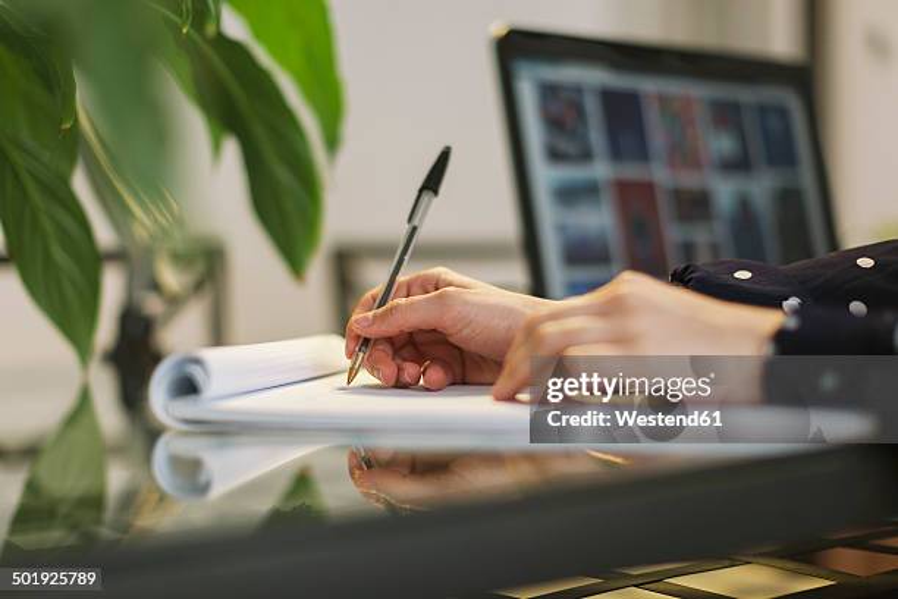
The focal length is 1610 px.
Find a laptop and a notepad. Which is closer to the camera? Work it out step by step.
Laptop: pixel (659, 159), depth ≈ 153.0 cm
Notepad: pixel (311, 394), depth ≈ 86.0 cm
Depths: 86.0 < 153.0
Closer to the camera: notepad
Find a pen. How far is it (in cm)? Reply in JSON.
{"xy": [405, 245], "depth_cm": 90.1}
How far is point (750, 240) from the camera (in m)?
1.590
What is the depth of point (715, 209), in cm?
156.7
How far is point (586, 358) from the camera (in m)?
0.728
